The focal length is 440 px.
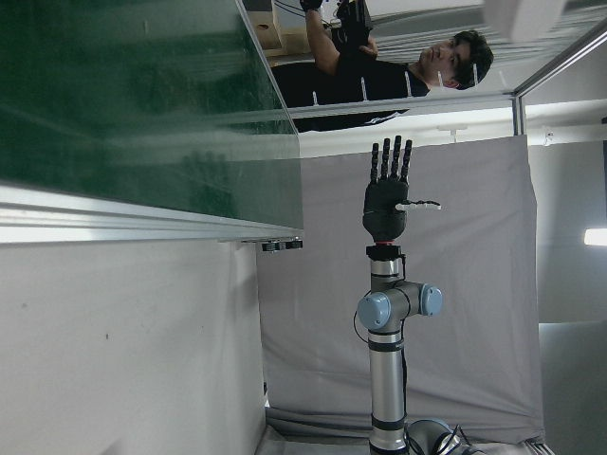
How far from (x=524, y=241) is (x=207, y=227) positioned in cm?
135.9

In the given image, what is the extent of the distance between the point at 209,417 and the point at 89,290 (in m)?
0.533

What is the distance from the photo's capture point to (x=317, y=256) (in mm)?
1532

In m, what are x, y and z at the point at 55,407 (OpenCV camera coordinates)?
(-0.261, 0.188, 0.456)

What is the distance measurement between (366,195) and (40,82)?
1.043 metres

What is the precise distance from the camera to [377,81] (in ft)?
5.725

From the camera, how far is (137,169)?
23.2 centimetres

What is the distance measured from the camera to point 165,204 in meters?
0.268

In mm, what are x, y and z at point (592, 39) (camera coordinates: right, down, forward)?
(667, -437, 1010)

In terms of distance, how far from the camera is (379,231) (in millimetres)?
1140

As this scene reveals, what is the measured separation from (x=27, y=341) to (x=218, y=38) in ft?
1.134

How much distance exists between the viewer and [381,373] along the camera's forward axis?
1.004m

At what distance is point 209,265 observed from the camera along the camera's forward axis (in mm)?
1009

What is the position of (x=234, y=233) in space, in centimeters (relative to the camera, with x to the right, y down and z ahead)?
(-7.1, 0.6, 44.3)

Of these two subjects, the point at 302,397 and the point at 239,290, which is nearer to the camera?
the point at 239,290

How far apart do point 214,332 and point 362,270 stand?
2.139 feet

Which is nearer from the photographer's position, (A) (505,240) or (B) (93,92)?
(B) (93,92)

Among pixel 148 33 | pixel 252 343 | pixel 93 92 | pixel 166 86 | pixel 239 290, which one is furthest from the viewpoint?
pixel 252 343

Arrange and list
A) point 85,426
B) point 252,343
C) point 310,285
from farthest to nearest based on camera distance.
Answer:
point 310,285
point 252,343
point 85,426

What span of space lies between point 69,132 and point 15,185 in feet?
0.125

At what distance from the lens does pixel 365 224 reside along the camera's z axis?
1.172 metres

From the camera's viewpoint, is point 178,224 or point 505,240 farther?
point 505,240

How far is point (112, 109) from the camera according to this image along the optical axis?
0.208 metres
